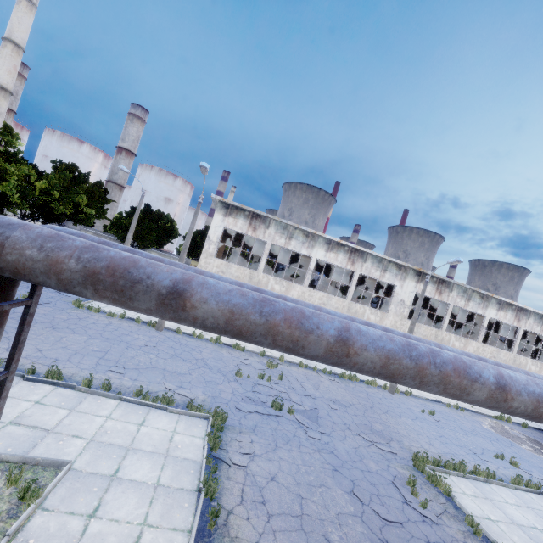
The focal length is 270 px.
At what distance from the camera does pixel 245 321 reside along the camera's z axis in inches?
113

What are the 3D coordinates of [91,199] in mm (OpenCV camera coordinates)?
(-20783, -8264, 31297)

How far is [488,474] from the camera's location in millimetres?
11625

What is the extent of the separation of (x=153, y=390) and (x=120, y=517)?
5.09 m

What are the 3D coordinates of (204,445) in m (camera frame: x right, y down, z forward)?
(-2.02, 5.22, 8.13)

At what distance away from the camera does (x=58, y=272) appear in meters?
2.59

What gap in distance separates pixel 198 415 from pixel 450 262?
17.6 m

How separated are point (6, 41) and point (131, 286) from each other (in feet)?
187

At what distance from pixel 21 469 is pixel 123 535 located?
8.22 ft

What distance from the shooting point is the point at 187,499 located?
6.38 m

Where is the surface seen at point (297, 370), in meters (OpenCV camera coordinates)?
(1.73, 6.59, 18.11)

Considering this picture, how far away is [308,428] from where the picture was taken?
1121cm

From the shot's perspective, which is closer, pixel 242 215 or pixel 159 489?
pixel 159 489

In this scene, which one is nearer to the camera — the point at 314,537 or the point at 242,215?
the point at 314,537

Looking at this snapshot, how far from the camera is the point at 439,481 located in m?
10.0

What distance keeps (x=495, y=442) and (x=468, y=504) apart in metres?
9.84

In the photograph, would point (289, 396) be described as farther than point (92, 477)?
Yes

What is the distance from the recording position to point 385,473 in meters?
9.89

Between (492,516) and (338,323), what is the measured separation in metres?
12.1

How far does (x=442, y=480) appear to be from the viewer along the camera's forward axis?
32.8ft

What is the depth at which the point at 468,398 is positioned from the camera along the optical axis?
11.1 ft

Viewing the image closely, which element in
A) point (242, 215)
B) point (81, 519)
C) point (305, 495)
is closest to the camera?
point (81, 519)

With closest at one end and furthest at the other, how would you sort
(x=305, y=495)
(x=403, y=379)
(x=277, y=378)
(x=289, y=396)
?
(x=403, y=379) → (x=305, y=495) → (x=289, y=396) → (x=277, y=378)
